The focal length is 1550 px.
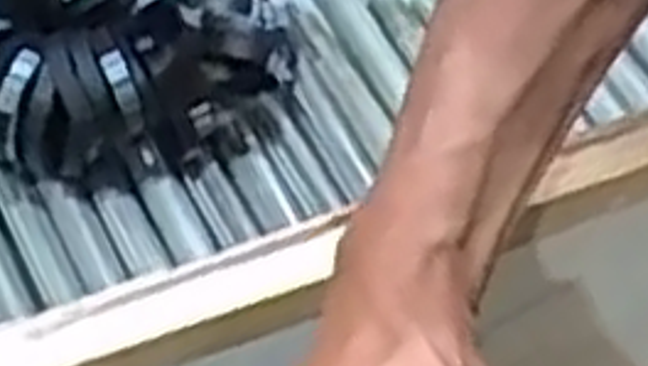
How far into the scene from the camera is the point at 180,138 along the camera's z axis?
1.15 m

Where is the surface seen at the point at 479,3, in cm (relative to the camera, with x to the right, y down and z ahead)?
(4.7, -5.4, 47.4)

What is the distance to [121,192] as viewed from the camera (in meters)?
1.17

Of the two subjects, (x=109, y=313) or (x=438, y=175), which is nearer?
(x=438, y=175)

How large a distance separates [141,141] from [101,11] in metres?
0.11

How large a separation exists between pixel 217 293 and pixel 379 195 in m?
0.14

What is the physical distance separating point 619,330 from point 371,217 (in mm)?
407

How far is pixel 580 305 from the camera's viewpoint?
80.3 cm

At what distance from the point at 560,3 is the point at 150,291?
0.21m

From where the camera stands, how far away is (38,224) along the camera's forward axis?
114.8cm

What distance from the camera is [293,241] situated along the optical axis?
61.3cm

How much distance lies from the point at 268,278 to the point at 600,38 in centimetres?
17.9

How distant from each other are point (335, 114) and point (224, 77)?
0.12 metres

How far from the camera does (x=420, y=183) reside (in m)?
0.46

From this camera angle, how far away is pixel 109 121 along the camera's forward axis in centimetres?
116.6

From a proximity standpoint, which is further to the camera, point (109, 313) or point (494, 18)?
point (109, 313)

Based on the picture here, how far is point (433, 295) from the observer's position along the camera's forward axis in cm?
44.5

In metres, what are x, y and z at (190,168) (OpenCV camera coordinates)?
(-0.101, -0.011, 1.171)

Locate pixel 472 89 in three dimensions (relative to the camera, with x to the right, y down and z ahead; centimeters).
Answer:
(4.3, -2.7, 46.2)

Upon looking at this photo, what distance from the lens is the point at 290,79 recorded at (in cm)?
122.7
